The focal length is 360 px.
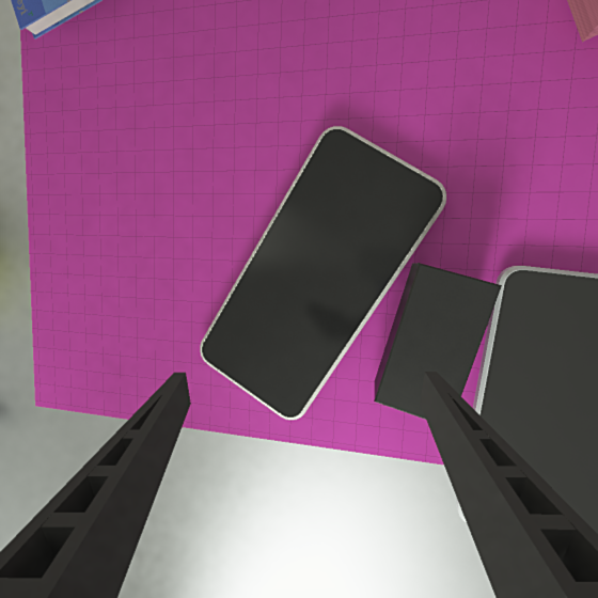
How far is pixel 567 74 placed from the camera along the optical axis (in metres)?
0.171

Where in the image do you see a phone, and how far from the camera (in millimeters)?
(320, 270), 197 millimeters

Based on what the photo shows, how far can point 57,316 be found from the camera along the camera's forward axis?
247 millimetres

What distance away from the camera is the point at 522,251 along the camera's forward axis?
18.2 centimetres

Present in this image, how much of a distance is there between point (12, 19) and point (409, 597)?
0.441 meters

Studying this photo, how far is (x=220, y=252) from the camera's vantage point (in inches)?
8.54

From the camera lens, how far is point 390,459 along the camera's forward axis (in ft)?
0.680

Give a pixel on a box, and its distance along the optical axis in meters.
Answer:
(433,334), 0.163 meters

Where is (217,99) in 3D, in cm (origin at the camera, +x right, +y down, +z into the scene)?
(-4.8, -11.6, 20.9)

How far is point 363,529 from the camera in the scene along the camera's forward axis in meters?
0.214

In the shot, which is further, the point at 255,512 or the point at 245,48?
the point at 255,512

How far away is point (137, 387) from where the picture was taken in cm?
23.8

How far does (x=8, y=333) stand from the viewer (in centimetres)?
25.8

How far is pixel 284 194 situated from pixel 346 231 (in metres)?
0.043

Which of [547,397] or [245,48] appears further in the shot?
[245,48]

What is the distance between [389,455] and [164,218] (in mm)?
196

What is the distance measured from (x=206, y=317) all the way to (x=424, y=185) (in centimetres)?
14.6

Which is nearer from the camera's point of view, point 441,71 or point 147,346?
point 441,71

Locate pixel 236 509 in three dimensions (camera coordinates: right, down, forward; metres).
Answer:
(-0.041, 0.137, 0.232)
